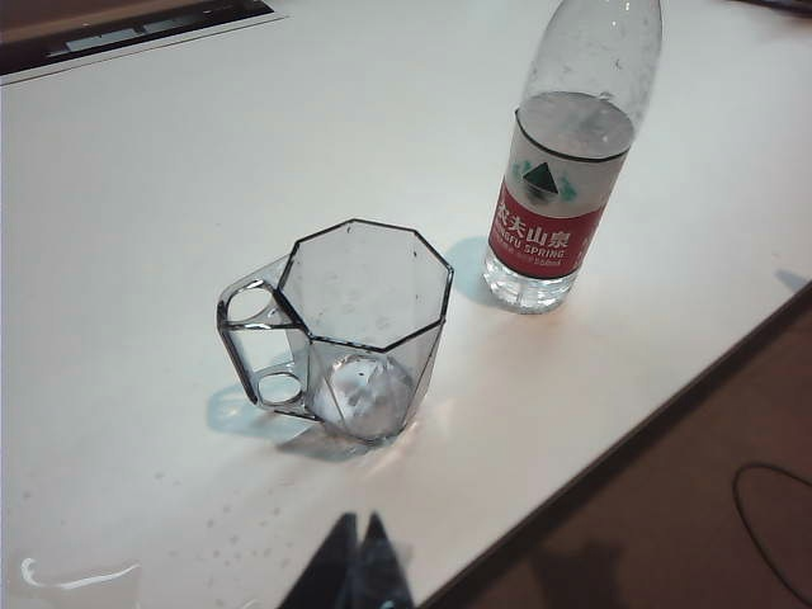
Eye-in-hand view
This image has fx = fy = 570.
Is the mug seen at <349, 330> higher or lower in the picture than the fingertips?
Higher

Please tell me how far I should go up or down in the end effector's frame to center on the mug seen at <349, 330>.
3.5 inches down

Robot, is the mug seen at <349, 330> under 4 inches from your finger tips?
No

